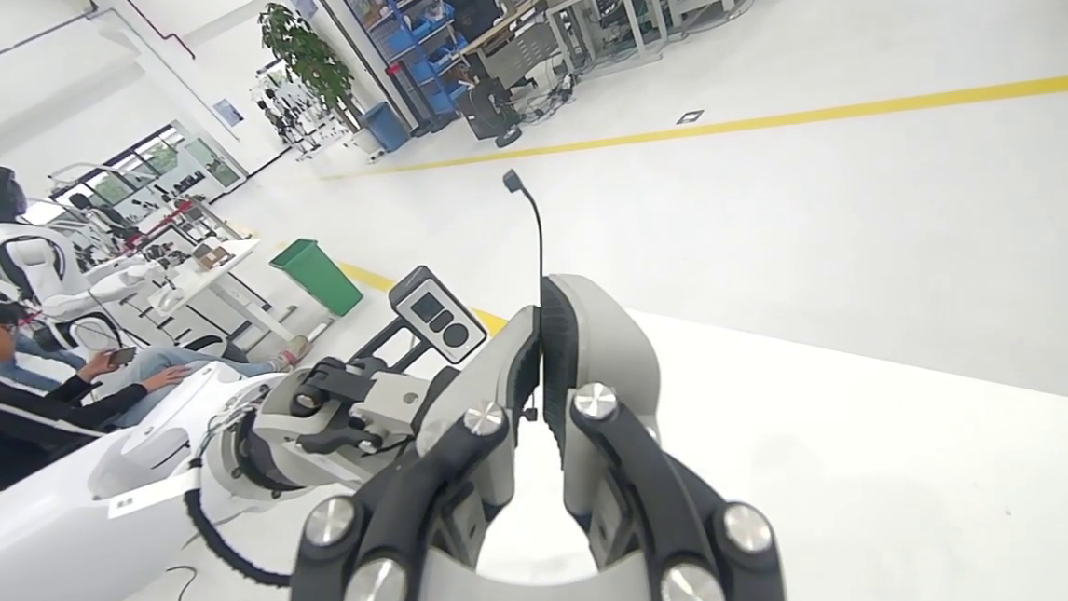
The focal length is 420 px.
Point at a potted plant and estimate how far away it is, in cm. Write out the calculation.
Location: (289, 37)
Opposite edges: (298, 81), (330, 50)
Size in the image = sqrt((330 - 298)**2 + (81 - 50)**2) = 45 px
Real size ~ 50.7 cm
Distance = focal length * real size / size in the image = 420 * 50.7 / 45 = 473.2 cm
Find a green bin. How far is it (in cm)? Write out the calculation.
Location: (301, 260)
Opposite edges: (288, 247), (349, 308)
Size in the image = sqrt((349 - 288)**2 + (308 - 247)**2) = 86 px
Real size ~ 48.1 cm
Distance = focal length * real size / size in the image = 420 * 48.1 / 86 = 234.9 cm
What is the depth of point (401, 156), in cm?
478.2
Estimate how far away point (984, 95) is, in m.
1.463
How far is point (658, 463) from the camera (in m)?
0.075
